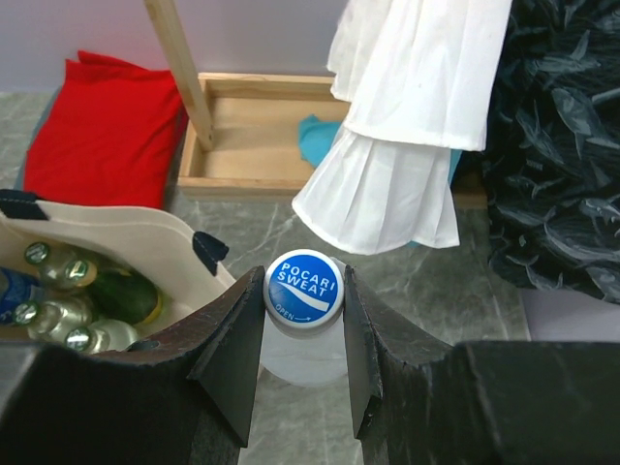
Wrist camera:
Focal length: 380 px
Question: Which lies at a shorter distance from the camera: the spot at x=410, y=213 or the spot at x=425, y=284?
Answer: the spot at x=410, y=213

Question: From the camera's viewpoint, is the spot at x=153, y=347 closer in than the spot at x=42, y=429?
Answer: no

Question: Which one is deeper in the image, the spot at x=175, y=422 or the spot at x=256, y=282?
Answer: the spot at x=256, y=282

Question: How much distance separates the camera from the spot at x=204, y=132? Round it. Spell it out.
Answer: sixty-four centimetres

Question: I need the actual distance from the spot at x=204, y=132 to the spot at x=410, y=213, not the on-screen one. Round it. Spell it out.
Answer: forty-six centimetres

Question: I'd like to know the distance between the spot at x=42, y=429 and the spot at x=425, y=284. Round it. Spell it out.
Answer: sixty-one centimetres

